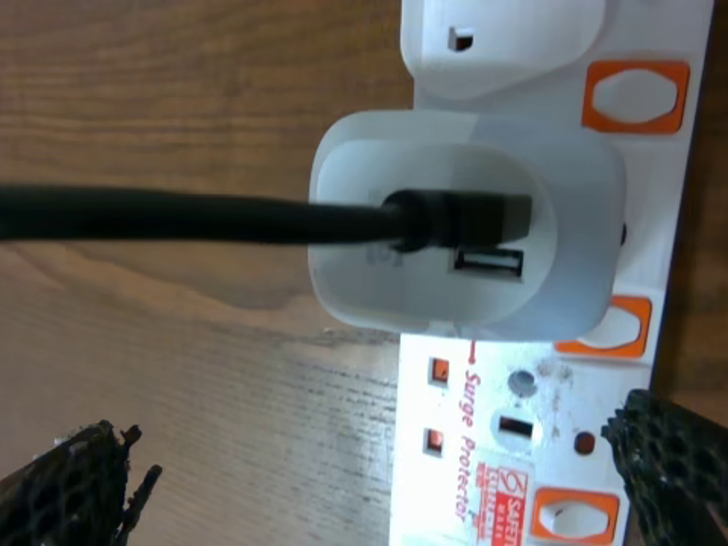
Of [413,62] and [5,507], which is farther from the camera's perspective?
[413,62]

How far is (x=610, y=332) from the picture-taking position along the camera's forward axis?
0.125 metres

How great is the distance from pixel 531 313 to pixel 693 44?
0.230 ft

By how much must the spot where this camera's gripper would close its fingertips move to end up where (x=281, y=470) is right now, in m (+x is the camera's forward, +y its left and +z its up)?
(0.115, 0.033, -0.051)

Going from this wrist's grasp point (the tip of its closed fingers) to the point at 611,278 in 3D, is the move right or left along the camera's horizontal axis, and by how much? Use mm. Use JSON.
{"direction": "right", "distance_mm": 50}

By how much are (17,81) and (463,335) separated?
26.8 centimetres

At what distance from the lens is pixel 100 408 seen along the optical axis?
0.858 ft

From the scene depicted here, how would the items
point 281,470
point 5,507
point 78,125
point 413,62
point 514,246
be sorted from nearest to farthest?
point 5,507, point 514,246, point 413,62, point 281,470, point 78,125

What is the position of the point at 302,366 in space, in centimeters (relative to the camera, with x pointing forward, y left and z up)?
(19.6, 2.4, -3.7)

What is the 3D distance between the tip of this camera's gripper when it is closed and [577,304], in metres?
0.052

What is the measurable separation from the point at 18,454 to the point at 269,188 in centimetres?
26.8

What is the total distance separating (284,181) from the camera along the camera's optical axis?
0.609ft

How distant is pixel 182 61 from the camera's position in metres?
0.197

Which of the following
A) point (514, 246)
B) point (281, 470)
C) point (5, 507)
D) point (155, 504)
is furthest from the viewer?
point (155, 504)

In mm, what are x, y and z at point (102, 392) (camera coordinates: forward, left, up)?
(258, 140, -64)

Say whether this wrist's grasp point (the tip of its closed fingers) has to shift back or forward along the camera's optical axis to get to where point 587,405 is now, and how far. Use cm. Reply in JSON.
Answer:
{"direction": "forward", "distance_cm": 3.5}

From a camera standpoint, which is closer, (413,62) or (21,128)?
(413,62)

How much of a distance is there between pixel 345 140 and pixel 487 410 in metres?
0.085

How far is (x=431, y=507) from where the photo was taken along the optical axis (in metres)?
0.154

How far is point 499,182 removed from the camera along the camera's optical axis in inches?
3.64

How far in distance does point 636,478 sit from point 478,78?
0.090 meters

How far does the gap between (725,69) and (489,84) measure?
0.060m

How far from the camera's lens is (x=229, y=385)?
0.707 ft

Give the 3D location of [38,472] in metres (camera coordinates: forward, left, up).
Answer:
(0.073, 0.049, -0.030)

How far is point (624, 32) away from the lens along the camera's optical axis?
109mm

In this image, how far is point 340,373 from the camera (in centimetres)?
18.8
